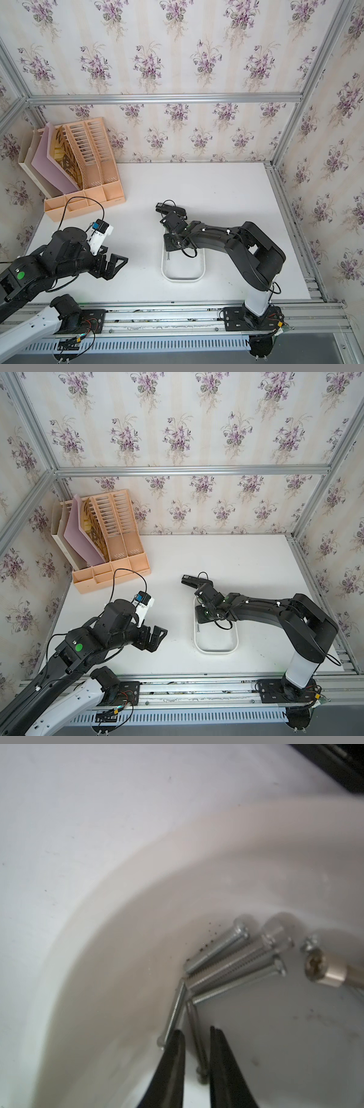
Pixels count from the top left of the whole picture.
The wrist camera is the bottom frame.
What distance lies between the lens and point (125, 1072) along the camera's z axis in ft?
0.355

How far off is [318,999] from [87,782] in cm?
14.6

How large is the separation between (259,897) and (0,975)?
0.514 feet

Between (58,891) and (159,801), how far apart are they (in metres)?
0.071

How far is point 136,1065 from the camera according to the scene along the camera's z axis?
4.19 inches

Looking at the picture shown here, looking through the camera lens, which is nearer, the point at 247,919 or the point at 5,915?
the point at 247,919

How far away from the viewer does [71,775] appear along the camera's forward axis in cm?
10.9

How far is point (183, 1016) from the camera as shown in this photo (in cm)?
9.6

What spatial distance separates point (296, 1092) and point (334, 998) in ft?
0.142

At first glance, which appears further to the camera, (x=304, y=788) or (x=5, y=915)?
(x=5, y=915)

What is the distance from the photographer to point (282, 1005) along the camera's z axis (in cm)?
8.7

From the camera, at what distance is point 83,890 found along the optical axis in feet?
0.367

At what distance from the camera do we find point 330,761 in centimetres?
7.4

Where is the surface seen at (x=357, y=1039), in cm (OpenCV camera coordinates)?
(7.2, 4.4, 8.1)

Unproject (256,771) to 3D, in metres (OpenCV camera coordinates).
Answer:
(0.032, -0.062, 0.086)

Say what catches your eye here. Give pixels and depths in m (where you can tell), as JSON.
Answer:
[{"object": "box", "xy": [121, 933]}, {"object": "slim silvery screws", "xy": [231, 963], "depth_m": 0.085}]

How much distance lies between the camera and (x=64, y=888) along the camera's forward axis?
11.5cm
